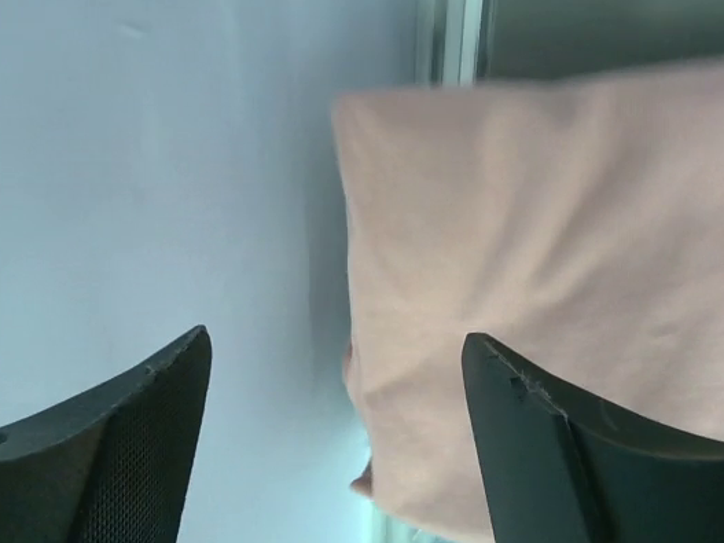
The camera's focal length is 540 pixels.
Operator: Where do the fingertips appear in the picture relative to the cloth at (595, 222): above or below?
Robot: Below
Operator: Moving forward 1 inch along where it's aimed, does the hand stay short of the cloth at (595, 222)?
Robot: Yes
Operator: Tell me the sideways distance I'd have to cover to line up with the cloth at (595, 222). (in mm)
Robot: 87 to the right
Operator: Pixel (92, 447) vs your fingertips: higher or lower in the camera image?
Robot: Lower
